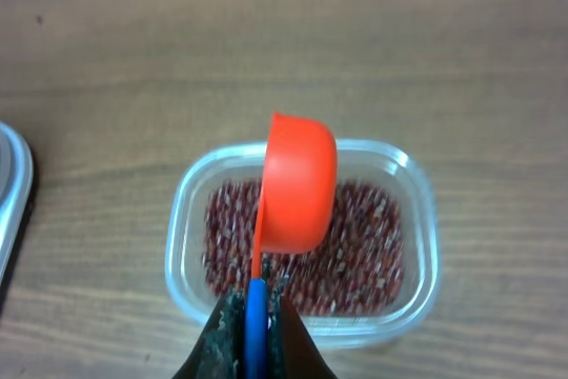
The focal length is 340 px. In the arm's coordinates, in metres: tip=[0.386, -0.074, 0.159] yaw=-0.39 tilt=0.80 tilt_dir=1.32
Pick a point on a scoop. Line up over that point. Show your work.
Scoop: pixel (301, 156)
Spot straight below the gripper: (300, 316)
Offset right in the image ~ 0.010 m
Offset up in the image ~ 0.056 m
Image right, in the arm's axes = (cos(yaw), sin(yaw)) = (cos(-0.39), sin(-0.39)) = (0.925, -0.380)
Image up, in the arm's axes = (-sin(yaw), cos(yaw)) = (0.380, 0.925)
Move = offset right * image right + offset up * image up = 0.010 * (0.925, -0.380) + 0.056 * (0.380, 0.925) = (0.031, 0.048) m
Target = tip + move = (0.386, -0.074) + (0.031, 0.048) = (0.417, -0.026) m
Length of the move = sqrt(0.031**2 + 0.048**2) = 0.057 m
Already lined up (within 0.02 m)? 0.057 >= 0.02, so no
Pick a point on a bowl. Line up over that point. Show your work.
Bowl: pixel (372, 162)
Spot straight below the gripper: (300, 316)
Offset right in the image ~ 0.053 m
Offset up in the image ~ 0.093 m
Image right, in the arm's axes = (cos(yaw), sin(yaw)) = (cos(-0.39), sin(-0.39)) = (0.925, -0.380)
Image up, in the arm's axes = (-sin(yaw), cos(yaw)) = (0.380, 0.925)
Move = offset right * image right + offset up * image up = 0.053 * (0.925, -0.380) + 0.093 * (0.380, 0.925) = (0.084, 0.066) m
Target = tip + move = (0.386, -0.074) + (0.084, 0.066) = (0.470, -0.008) m
Length of the move = sqrt(0.084**2 + 0.066**2) = 0.107 m
Already lined up (within 0.02 m)? 0.107 >= 0.02, so no
